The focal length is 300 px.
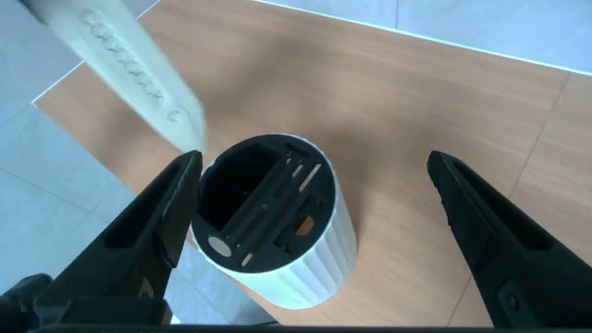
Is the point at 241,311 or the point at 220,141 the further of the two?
the point at 241,311

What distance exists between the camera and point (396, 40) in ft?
2.061

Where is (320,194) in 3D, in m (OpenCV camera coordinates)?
(0.024, 0.028, 0.284)

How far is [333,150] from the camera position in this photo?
54.7 cm

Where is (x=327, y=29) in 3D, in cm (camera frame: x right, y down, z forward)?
(7.8, -32.5, 71.9)

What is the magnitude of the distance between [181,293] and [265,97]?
1097 mm

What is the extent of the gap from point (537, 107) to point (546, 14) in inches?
5.85

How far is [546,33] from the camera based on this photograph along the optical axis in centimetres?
45.8

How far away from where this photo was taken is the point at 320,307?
1.358 feet

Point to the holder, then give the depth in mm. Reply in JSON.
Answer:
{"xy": [296, 250], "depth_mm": 267}

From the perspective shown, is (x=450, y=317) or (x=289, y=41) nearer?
(x=450, y=317)

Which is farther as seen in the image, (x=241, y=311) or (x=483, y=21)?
(x=241, y=311)

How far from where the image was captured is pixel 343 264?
36.9cm

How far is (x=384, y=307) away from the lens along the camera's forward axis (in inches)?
15.50

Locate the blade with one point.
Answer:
[129, 64]

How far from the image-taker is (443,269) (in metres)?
0.404

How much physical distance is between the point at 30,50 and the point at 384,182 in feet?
3.099

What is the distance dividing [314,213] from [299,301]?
0.509 feet

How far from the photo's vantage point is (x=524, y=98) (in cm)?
52.1
